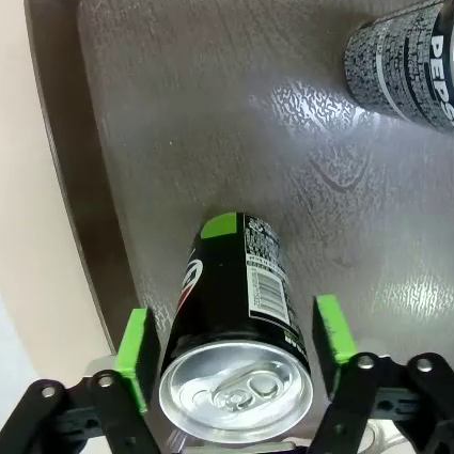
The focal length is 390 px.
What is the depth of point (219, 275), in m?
0.147
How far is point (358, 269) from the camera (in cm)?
22.8
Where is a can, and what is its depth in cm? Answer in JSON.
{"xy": [236, 385], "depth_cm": 11.0}
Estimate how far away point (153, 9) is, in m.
0.184
